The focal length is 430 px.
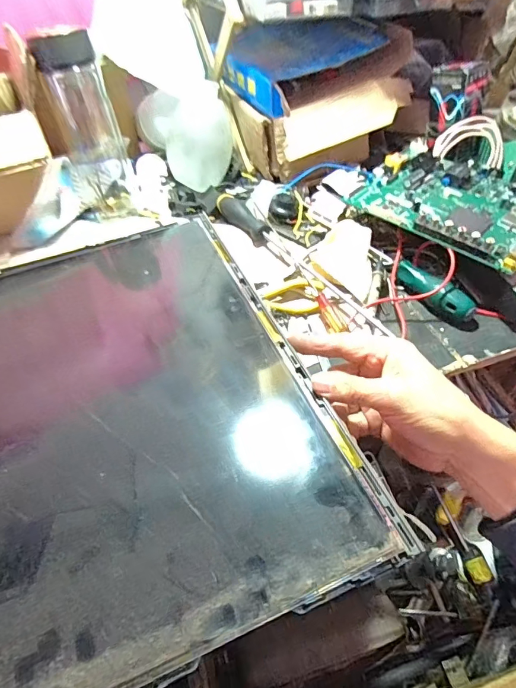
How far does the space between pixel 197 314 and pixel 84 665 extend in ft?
3.428

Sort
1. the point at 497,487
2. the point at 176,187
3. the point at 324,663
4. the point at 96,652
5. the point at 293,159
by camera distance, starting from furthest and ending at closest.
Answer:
the point at 176,187 → the point at 293,159 → the point at 324,663 → the point at 497,487 → the point at 96,652

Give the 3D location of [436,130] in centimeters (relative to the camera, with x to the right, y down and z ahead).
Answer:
(23.9, -28.6, 57.2)

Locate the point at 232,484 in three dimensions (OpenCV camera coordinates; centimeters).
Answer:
(-1.8, 9.6, 29.1)

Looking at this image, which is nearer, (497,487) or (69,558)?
(69,558)

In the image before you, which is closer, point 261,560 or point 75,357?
point 261,560

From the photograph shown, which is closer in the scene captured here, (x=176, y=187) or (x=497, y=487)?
(x=497, y=487)

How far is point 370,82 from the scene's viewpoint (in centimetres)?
57.1

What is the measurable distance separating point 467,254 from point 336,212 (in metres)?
0.151

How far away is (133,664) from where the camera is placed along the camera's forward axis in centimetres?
22.5

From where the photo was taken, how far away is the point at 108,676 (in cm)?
22.3

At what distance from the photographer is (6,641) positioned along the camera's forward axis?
236 millimetres

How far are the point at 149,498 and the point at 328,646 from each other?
0.810ft

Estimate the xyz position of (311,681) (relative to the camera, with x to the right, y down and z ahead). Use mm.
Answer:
(47, 301, 381)

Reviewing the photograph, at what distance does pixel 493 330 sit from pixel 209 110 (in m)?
0.437

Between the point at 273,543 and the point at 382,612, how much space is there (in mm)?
223

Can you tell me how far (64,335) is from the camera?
935mm

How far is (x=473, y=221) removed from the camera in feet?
1.502

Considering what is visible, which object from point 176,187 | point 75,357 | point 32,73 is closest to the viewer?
point 32,73

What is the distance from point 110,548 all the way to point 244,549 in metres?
0.084

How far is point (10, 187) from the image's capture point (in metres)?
0.574

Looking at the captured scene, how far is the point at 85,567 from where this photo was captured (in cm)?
26.1

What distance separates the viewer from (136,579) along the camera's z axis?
0.254 metres
